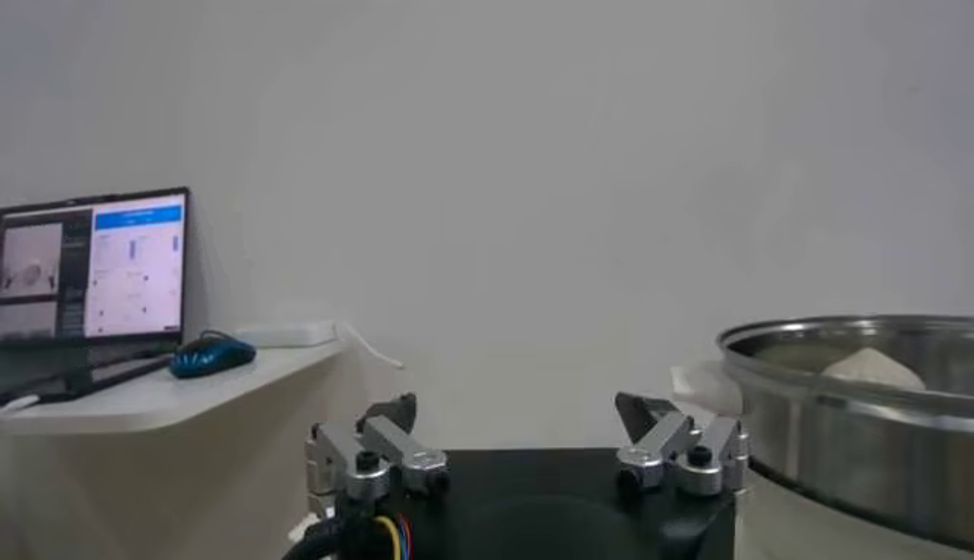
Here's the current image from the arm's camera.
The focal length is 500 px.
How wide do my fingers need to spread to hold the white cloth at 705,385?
0.043 metres.

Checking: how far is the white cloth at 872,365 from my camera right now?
0.397 metres.

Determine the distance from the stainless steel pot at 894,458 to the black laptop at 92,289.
0.990 metres.

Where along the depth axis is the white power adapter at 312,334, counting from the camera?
0.684 metres.

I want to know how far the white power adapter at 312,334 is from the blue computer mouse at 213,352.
0.152 metres.

